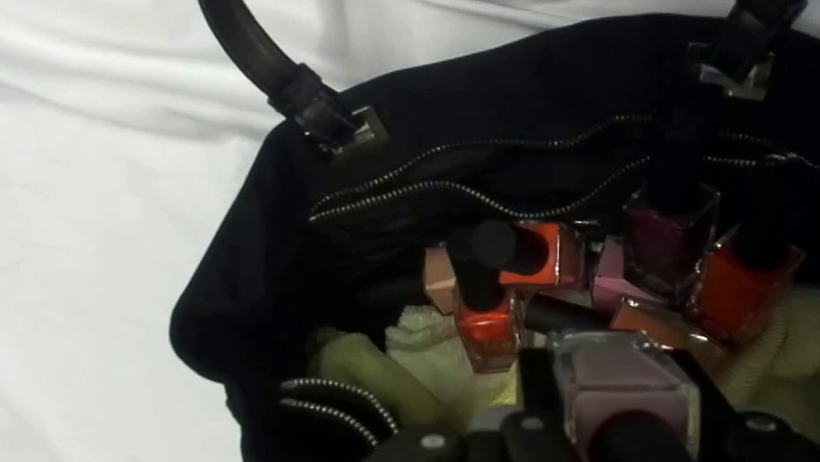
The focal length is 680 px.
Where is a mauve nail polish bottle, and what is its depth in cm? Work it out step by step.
Pixel: (671, 209)
Edge pixels: (625, 235), (708, 245)
Span in the image = sqrt((708 - 625)^2 + (245 - 235)^2) = 84 px
Physical span: about 3.1 cm
Distance = focal length * physical span / span in the image = 680 * 3.1 / 84 = 25.1 cm
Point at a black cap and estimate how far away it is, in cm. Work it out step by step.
Pixel: (511, 249)
Edge pixels: (505, 271), (514, 225)
Span in the image = sqrt((514 - 505)^2 + (271 - 225)^2) = 47 px
Physical span: about 1.7 cm
Distance = focal length * physical span / span in the image = 680 * 1.7 / 47 = 24.6 cm
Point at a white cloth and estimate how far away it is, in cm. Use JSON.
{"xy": [77, 124], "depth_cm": 36.6}
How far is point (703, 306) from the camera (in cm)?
26.2
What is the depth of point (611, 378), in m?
0.142
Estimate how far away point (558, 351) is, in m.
0.160
